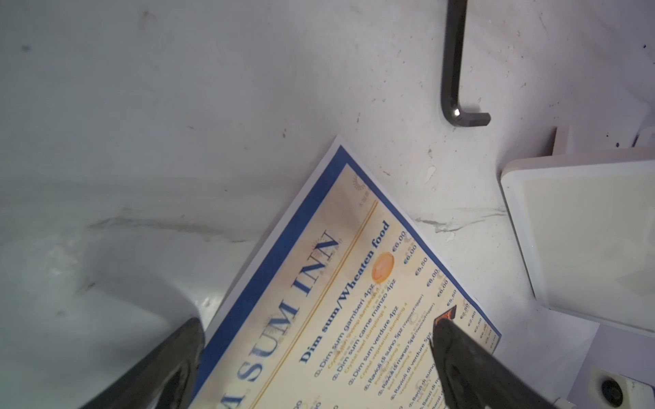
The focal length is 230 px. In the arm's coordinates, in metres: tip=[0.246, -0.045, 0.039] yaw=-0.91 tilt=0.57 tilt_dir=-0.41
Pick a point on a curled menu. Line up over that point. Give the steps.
Curled menu: pixel (319, 330)
Going straight down, the gripper lands at: (300, 299)
Offset right in the image ≈ 0.011 m
Offset up in the image ≈ -0.021 m
Image right, in the arm's axes = (cos(yaw), sin(yaw)) = (cos(-0.91), sin(-0.91)) = (0.614, -0.790)
Image up, in the arm's axes = (-sin(yaw), cos(yaw)) = (0.790, 0.614)
Move = offset right × image right + offset up × image up = 0.011 × (0.614, -0.790) + (-0.021) × (0.790, 0.614) = (-0.010, -0.022) m
Target = tip + move = (0.246, -0.045) + (-0.010, -0.022) = (0.236, -0.067) m
Distance to move = √((-0.010)² + (-0.022)²) = 0.024 m
Already lined up (within 0.02 m)? 0.024 ≥ 0.02, so no
